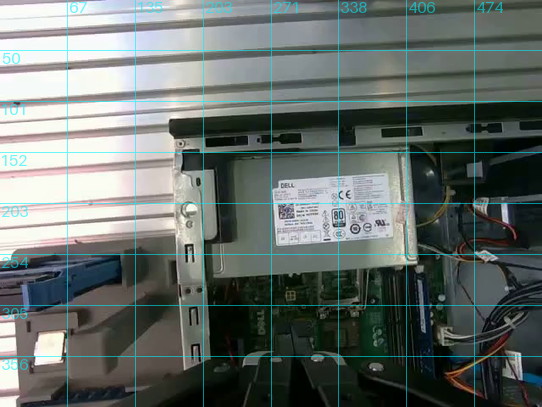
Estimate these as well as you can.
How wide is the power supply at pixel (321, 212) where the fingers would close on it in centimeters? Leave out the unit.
7.9

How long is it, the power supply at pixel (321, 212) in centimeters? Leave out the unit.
11.9

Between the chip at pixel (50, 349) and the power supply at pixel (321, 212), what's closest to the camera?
power supply

